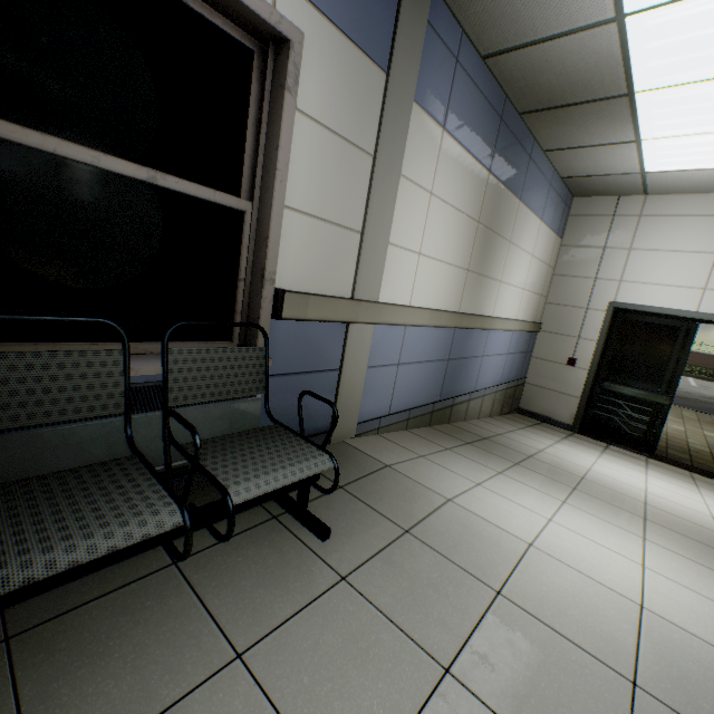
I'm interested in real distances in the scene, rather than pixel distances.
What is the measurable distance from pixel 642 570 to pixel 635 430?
484 centimetres

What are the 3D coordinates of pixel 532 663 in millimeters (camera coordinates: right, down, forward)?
(645, 1124, 1311)

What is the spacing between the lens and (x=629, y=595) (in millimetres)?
1740

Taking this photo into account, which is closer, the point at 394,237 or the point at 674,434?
the point at 394,237

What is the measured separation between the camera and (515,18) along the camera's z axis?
2.57m

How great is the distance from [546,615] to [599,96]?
13.7ft

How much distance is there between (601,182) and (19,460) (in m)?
6.86

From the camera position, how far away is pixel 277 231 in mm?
1993

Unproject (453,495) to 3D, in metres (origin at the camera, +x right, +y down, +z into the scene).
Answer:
(0.64, 0.92, 2.38)

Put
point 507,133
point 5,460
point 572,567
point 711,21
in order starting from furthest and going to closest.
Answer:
point 507,133 > point 711,21 > point 572,567 > point 5,460

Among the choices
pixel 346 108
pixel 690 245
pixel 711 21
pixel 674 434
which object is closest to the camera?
pixel 346 108

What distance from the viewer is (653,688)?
4.24 feet

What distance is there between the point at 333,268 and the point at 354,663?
2030 mm

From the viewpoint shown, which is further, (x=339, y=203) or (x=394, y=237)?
(x=394, y=237)

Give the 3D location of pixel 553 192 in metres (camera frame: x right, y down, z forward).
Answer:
(2.93, -2.45, 5.30)

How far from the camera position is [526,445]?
14.2ft

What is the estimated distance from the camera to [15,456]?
1.30 meters

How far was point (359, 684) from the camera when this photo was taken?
45.1 inches

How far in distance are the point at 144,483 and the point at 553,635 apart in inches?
66.3

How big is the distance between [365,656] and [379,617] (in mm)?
169

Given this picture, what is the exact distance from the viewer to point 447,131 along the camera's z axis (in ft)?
9.77

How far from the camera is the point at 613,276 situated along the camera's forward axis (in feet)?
18.9

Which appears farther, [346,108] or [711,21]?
[711,21]
